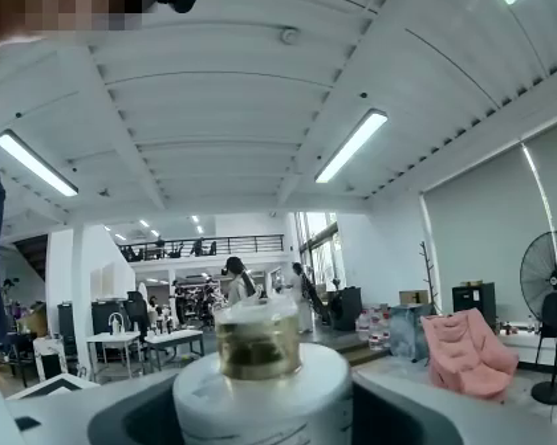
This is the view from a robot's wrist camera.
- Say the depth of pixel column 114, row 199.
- 281 cm
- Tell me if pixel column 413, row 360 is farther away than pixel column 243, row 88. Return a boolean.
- true
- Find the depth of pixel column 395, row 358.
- 243 cm
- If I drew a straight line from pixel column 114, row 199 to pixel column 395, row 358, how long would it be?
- 527 cm
